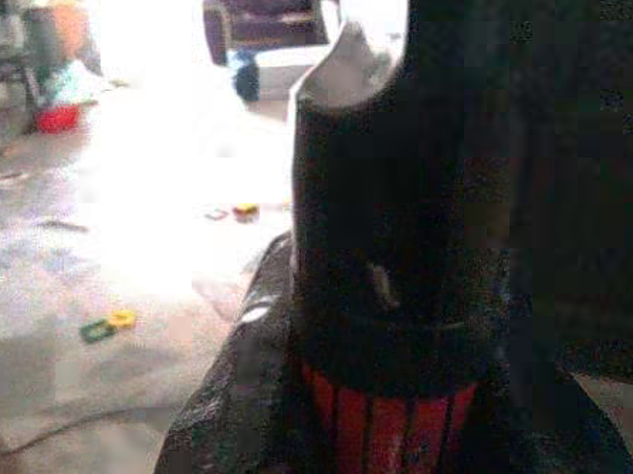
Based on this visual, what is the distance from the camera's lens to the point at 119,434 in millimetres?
1042

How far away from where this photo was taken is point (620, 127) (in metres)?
0.92

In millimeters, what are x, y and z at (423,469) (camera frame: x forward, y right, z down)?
(66, 13, 27)

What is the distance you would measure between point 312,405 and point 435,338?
17 millimetres

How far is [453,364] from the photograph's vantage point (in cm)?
6.0

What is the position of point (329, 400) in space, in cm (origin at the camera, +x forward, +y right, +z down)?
(6.4, 0.2, 1.9)

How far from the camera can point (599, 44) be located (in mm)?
891

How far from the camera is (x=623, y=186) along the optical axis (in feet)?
3.12

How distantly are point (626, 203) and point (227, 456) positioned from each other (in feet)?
3.45

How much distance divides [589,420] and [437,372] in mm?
17

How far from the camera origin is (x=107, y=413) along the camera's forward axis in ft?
3.58

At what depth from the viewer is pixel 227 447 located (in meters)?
0.06

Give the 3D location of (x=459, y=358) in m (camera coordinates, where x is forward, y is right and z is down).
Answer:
(0.060, 0.015, 0.013)

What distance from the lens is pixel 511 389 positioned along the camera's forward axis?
62mm

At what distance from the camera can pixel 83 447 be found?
40.08 inches
